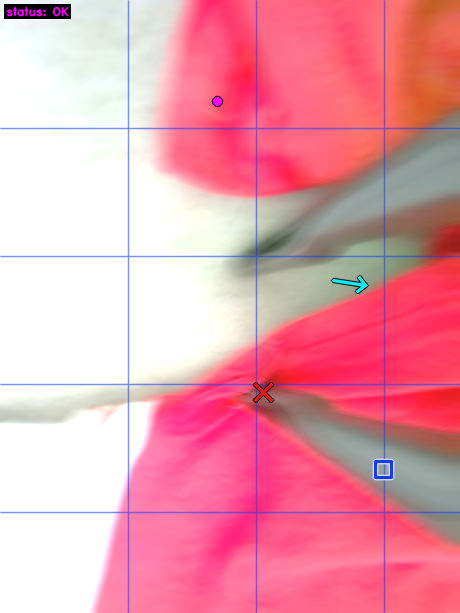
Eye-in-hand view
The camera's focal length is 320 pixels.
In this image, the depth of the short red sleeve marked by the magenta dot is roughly 82 millimeters.
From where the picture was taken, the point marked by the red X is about 88 millimeters away.
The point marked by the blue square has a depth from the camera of 59 millimeters.
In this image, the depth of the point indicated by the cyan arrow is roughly 101 millimeters.
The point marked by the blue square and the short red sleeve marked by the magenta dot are 93 millimeters apart.
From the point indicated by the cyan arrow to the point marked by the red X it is 48 millimeters.
